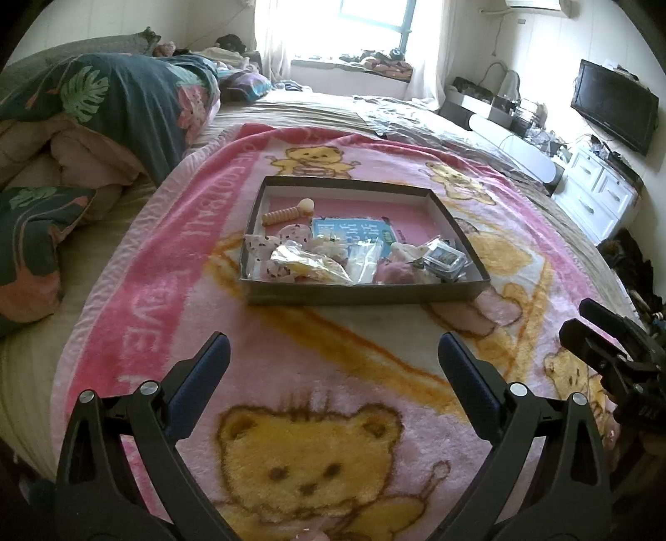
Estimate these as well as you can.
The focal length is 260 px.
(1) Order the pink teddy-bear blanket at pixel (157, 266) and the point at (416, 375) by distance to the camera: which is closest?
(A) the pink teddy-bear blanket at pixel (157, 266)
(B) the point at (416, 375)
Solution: B
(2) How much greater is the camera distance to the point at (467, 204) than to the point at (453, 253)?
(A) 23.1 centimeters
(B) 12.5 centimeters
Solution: A
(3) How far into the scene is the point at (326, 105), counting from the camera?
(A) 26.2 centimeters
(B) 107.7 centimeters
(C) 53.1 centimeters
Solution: B
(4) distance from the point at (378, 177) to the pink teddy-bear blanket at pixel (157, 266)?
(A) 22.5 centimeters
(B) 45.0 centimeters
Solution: B
